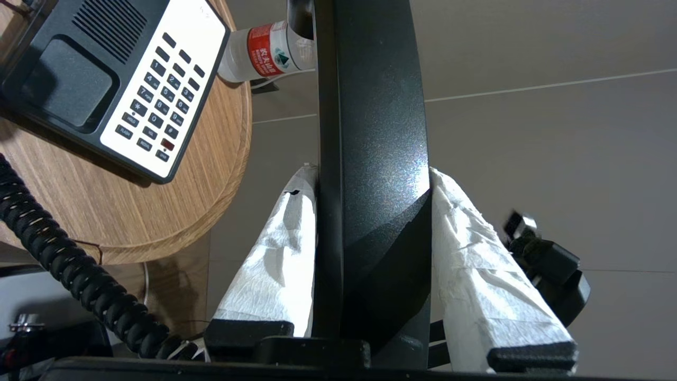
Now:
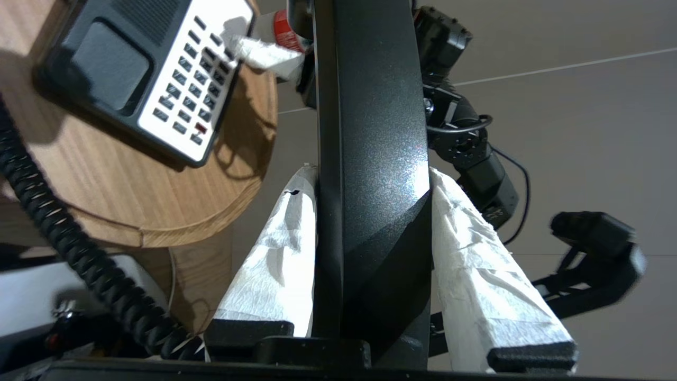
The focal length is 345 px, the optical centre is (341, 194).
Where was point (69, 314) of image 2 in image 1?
[27, 329]
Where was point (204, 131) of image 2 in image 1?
[171, 147]
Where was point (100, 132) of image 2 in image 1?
[59, 148]
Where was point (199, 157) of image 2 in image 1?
[165, 174]
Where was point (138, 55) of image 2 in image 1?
[101, 72]
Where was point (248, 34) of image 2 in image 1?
[222, 49]
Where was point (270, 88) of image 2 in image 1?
[244, 102]
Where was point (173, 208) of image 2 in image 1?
[137, 224]
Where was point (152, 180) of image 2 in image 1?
[114, 196]
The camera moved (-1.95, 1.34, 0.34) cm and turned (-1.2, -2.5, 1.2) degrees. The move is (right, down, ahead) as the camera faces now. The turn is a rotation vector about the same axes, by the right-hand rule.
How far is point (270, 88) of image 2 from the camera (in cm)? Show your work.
Match in image 1: (244, 102)
Lens distortion: small
Corrected for the turn = (244, 102) rotated by (1.2, 2.5, -1.2) degrees = (258, 97)
Shift in x = 258 - 270 = -12 px
Pixels from centre = 258 - 341 = -83 px
Depth = (focal length × move right - pixels from centre × move ahead) / shift = (345 × (-1.95) - (-83) × 0.34) / (-12) = (-672.75 - (-28.22)) / (-12) = -644.53 / (-12) = 53.7 cm
